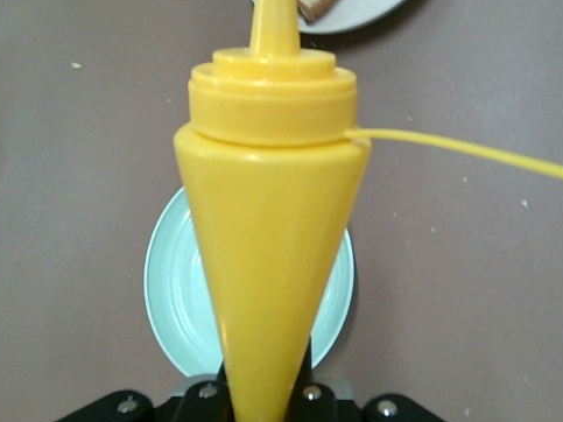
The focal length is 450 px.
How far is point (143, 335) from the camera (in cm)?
43.3
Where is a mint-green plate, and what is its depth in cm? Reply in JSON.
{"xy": [177, 299], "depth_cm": 41.3}
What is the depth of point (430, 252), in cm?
35.0
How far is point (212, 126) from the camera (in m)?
0.09
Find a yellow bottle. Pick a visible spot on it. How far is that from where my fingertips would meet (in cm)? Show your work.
Where the fingertips would meet: at (274, 359), depth ≈ 16.4 cm
Yellow bottle: at (271, 167), depth ≈ 8.9 cm
Forward = object depth - fingertip depth = 8.9 - 16.4 = -7.5 cm
Right of the fingertips ≈ 0.4 cm
Down from the fingertips ≈ -6.5 cm
Distance = √(forward² + right² + down²) = √((-7.5)² + 0.4² + (-6.5)²) = 9.9 cm
